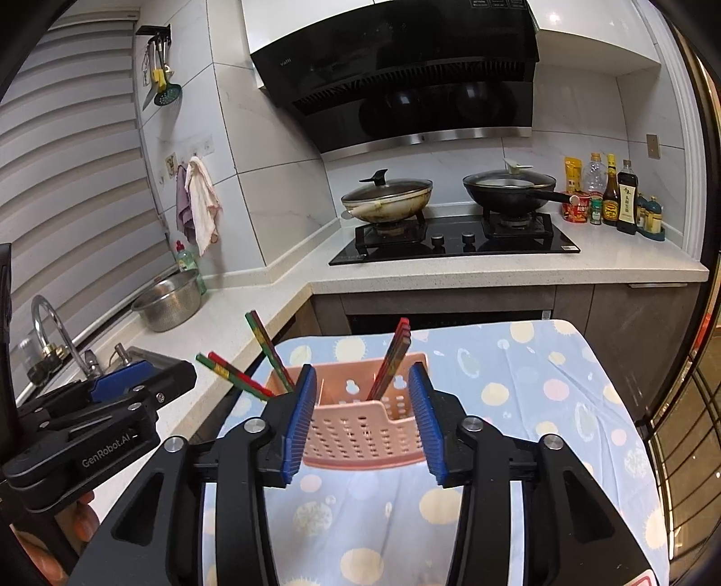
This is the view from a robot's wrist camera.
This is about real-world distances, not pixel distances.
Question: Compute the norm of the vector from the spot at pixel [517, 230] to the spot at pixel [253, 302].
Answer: 0.82m

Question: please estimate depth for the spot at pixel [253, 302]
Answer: 0.74m

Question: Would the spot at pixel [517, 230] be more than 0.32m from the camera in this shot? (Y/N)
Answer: Y

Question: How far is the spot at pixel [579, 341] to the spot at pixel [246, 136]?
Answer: 1.02m

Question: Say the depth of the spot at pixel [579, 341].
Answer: 0.42m

